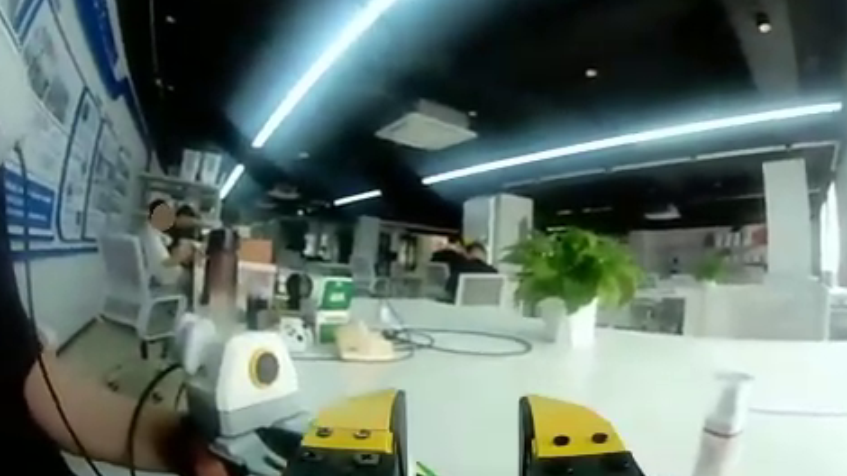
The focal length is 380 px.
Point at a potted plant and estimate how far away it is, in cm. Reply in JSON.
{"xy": [573, 269], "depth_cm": 88.5}
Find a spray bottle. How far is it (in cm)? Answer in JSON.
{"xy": [725, 422], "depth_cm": 19.6}
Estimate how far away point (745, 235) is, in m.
4.372
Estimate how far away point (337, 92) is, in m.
3.559
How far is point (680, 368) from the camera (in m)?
0.664
